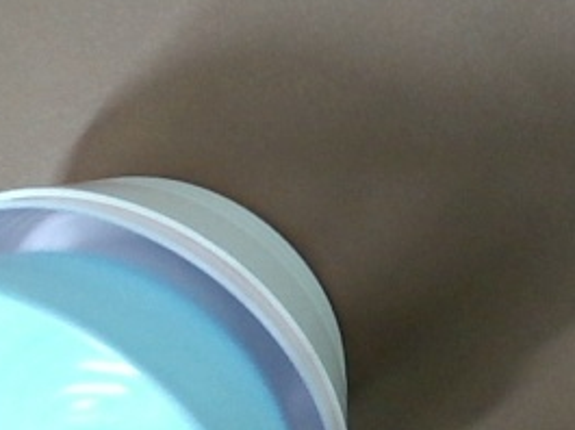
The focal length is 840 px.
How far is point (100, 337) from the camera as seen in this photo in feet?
0.510

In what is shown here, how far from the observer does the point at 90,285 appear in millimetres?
167

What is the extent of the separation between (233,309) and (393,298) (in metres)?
0.042

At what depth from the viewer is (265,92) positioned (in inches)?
7.78

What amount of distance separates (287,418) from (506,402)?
0.191 ft

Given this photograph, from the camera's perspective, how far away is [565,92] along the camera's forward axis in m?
0.179

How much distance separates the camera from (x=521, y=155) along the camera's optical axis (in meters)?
0.184

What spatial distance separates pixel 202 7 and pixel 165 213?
50 mm

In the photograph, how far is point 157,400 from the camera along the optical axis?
196mm

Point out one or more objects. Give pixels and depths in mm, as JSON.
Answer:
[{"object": "plain glossy white bowl", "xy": [222, 246], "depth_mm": 181}, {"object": "pale pink bowl", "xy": [287, 370], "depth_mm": 179}]

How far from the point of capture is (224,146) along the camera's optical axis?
20.4cm

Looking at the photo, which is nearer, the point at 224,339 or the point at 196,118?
the point at 224,339

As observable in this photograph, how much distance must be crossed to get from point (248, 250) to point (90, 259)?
3.4cm

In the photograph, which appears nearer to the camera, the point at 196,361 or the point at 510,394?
the point at 196,361

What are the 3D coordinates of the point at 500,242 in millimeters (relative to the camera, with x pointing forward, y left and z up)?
(190, -49, -6)

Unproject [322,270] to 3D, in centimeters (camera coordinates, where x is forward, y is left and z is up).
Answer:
(20.4, -0.9, -1.4)

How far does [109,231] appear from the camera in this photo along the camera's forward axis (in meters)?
0.182
